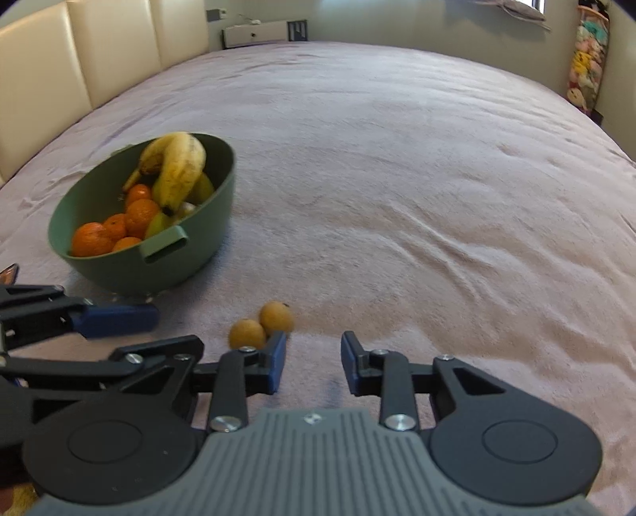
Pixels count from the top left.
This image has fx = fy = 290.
Input: Give the depth of pixel (x=192, y=172) relative to the camera.
Output: approximately 21.4 centimetres
Input: From the camera's viewpoint, is pixel (x=541, y=276) closer in than pixel (x=326, y=15)? True or false?
Output: true
Input: For this image, determine the depth of pixel (x=414, y=339).
Output: approximately 20.0 centimetres
